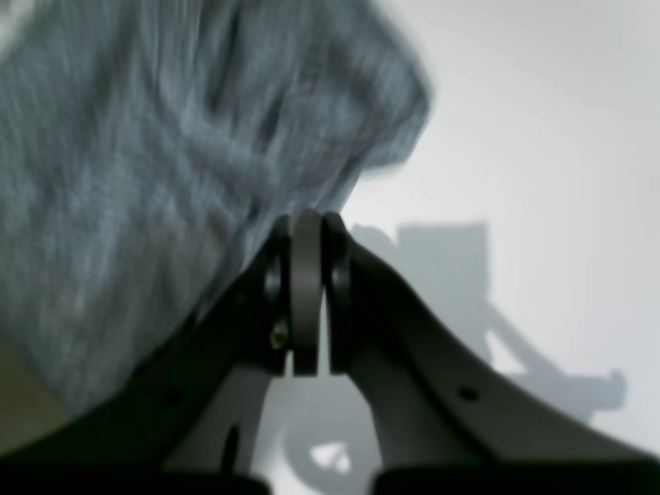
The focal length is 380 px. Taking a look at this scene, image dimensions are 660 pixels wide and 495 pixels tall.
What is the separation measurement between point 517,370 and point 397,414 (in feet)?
0.389

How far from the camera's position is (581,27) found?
0.191 metres

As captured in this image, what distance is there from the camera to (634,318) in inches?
6.49

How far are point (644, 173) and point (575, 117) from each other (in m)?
0.039

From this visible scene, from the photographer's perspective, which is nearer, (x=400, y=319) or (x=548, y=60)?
(x=400, y=319)

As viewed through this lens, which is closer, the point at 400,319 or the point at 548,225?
the point at 400,319

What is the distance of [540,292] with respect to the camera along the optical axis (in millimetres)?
171

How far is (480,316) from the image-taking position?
17.2cm

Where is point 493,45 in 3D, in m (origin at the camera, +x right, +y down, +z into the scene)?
(0.082, -0.102, 0.193)

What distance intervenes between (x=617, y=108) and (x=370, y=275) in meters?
0.173

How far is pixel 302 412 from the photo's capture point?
6.76 inches

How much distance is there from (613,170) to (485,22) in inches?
3.78

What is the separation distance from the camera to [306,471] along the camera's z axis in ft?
0.551

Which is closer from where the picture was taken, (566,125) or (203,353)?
(203,353)

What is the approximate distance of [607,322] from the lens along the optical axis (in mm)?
166

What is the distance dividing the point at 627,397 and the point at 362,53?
196 millimetres

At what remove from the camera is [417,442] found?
0.064m

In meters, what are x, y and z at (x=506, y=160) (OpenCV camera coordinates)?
(0.084, -0.042, 0.183)

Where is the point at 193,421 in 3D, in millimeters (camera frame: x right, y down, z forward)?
(-19, 24, 52)

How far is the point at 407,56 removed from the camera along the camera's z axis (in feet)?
0.634

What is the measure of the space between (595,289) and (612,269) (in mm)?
12
